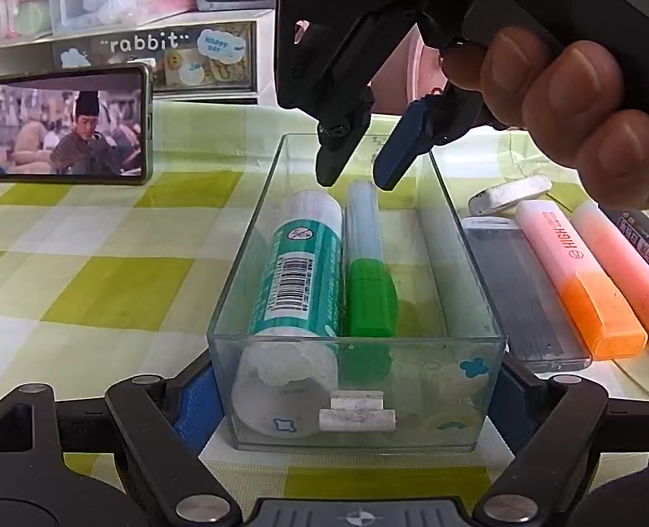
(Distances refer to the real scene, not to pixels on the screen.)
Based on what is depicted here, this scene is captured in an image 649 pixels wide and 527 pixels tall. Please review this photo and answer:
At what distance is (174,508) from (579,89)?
0.317ft

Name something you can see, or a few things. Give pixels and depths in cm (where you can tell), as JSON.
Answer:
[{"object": "green-capped marker", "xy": [370, 280]}, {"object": "clear rectangular tray", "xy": [250, 251]}, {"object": "white eraser", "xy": [508, 193], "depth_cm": 25.7}, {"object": "grey flat case", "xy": [521, 294], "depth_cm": 20.5}, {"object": "orange highlighter", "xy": [577, 280], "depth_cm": 19.8}, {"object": "teal-and-white glue tube", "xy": [295, 276], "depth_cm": 15.7}]

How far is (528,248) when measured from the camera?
0.775 feet

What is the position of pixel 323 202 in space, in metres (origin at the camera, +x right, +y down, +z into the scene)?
(-0.001, -0.024, 0.204)

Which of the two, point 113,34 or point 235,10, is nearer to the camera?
point 113,34

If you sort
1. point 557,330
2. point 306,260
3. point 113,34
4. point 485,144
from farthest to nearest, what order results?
1. point 485,144
2. point 113,34
3. point 557,330
4. point 306,260

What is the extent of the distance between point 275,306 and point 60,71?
0.848 feet

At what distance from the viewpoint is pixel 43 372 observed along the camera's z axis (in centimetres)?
16.7

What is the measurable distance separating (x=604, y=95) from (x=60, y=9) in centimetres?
32.5

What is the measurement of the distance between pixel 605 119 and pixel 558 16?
0.026m

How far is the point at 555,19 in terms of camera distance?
95mm

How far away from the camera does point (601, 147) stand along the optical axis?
8.7 cm

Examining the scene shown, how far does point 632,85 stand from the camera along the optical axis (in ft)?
0.264

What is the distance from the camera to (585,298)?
0.188 m

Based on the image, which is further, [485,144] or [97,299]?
[485,144]

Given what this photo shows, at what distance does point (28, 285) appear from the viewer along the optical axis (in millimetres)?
215

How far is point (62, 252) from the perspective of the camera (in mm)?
241

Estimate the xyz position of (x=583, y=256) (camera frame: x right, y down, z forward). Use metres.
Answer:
(0.114, -0.002, 0.210)
